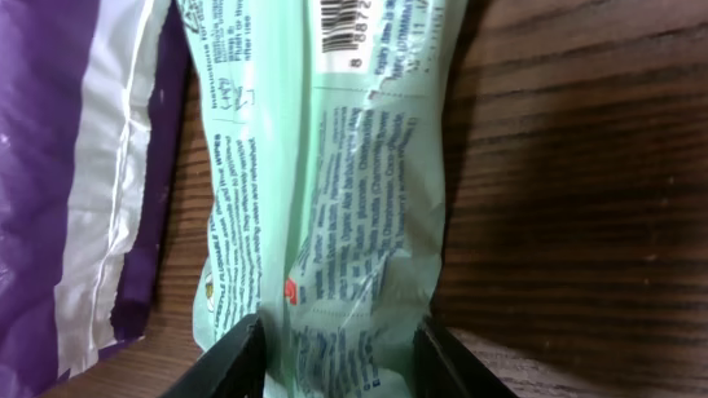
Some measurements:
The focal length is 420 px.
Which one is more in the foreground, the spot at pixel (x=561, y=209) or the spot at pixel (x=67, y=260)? the spot at pixel (x=561, y=209)
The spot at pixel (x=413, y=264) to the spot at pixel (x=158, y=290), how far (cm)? 11.4 cm
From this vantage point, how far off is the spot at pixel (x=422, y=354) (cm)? 8.6 cm
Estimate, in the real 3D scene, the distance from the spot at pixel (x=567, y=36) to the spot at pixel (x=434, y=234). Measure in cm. 4.7 cm
